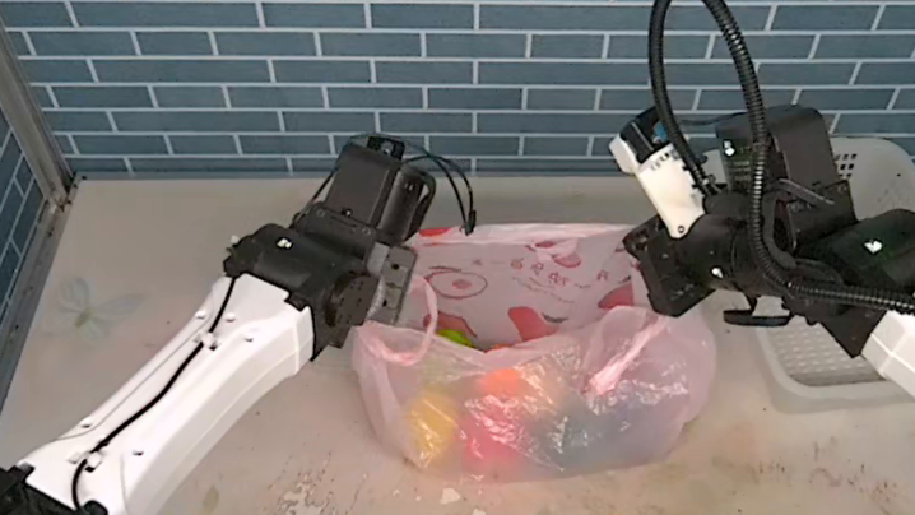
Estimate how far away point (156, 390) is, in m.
0.51
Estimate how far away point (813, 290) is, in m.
0.55
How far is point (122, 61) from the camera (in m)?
1.14
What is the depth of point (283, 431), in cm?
100.0
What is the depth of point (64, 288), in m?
1.13
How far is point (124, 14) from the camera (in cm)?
108.5
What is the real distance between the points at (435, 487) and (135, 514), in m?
0.51
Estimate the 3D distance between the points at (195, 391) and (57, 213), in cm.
86.3
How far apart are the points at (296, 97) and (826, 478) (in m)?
0.76
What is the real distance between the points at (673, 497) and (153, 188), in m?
0.77
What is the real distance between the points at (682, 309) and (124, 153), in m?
0.85
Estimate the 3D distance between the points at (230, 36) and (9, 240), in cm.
38.2
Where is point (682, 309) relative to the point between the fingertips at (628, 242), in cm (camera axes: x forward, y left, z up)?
-9.3, -2.5, -5.2
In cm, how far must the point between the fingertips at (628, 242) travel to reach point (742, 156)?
20.6
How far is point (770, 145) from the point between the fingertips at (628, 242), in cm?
22.7
